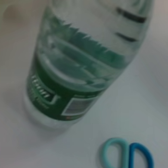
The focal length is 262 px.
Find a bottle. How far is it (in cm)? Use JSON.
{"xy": [84, 64], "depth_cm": 14.9}
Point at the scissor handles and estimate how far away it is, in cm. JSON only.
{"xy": [128, 166], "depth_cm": 24.5}
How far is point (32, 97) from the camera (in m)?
0.207
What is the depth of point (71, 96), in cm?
17.6
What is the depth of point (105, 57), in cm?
14.5
